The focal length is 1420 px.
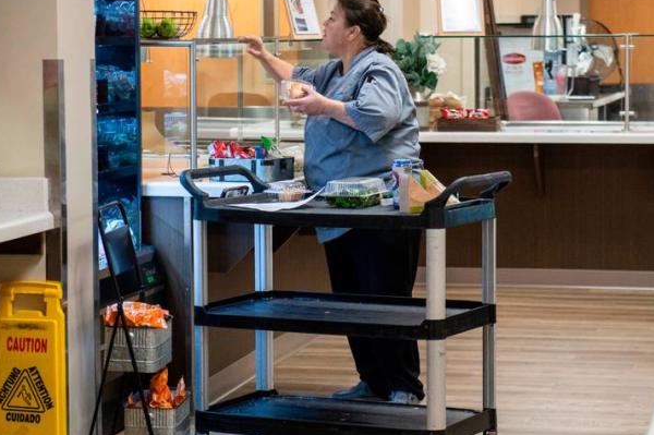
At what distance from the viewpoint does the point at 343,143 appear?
465 centimetres

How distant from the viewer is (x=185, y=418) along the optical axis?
175 inches

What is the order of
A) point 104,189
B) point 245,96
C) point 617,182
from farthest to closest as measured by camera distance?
point 617,182 > point 245,96 > point 104,189

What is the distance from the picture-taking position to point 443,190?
421cm

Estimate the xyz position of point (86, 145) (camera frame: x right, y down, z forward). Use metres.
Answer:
(-0.72, -0.22, 4.27)

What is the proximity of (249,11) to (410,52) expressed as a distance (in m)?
3.35

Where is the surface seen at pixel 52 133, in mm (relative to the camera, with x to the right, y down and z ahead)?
(-792, -243, 4131)

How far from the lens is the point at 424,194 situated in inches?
163

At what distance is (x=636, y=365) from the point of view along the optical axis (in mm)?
5823

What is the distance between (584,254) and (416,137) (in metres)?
3.34

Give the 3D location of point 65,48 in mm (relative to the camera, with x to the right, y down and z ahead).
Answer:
(-754, -488, 4118)

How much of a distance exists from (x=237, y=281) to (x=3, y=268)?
1406mm

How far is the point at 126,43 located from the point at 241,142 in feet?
3.57

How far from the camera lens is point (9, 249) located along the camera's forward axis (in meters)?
4.16

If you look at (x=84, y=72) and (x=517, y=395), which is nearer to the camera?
(x=84, y=72)

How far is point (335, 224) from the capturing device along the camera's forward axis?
4.12 m

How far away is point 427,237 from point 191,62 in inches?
51.1

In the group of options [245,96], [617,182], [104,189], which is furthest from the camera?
[617,182]

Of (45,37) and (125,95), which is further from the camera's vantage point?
(125,95)

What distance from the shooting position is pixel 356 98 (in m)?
4.64

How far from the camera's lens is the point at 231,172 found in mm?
4648

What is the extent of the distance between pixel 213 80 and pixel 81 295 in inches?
55.9

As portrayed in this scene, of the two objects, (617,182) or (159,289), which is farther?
(617,182)
